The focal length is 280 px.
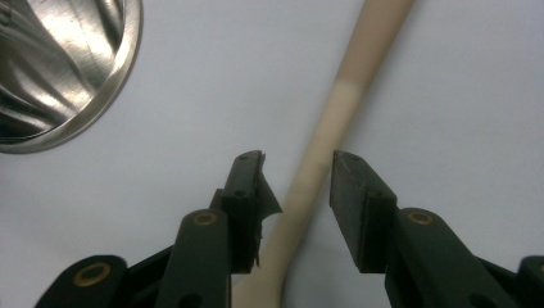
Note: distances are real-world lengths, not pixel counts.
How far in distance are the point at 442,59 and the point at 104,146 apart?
0.607 ft

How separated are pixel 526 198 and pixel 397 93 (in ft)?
0.233

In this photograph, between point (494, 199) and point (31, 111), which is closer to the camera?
point (494, 199)

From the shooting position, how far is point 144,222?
153 millimetres

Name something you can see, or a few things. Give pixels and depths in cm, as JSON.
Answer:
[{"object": "skimmer handle", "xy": [323, 150], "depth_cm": 12.5}]

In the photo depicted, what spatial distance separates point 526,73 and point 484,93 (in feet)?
0.060

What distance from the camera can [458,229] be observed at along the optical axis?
0.124 meters

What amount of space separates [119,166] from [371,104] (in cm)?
14.1

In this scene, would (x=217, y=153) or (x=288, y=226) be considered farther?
(x=217, y=153)

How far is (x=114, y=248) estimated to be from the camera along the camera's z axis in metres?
0.155

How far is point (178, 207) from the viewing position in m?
0.150

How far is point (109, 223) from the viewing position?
157mm

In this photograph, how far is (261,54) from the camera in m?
0.148

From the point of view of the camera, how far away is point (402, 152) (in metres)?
0.131

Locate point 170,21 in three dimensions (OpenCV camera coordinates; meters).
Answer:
(-0.058, -0.077, 0.159)

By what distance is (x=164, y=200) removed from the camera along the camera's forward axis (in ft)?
0.499

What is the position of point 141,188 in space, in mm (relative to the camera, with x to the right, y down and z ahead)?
(-72, 18, 155)
